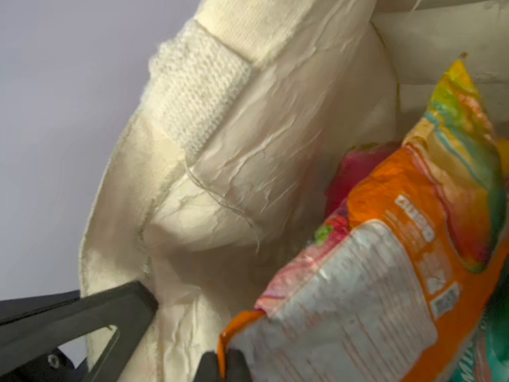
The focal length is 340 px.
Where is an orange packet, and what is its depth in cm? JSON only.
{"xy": [351, 337], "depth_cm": 9.8}
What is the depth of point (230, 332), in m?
0.092
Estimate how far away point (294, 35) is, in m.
0.108
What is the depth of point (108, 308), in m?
0.131
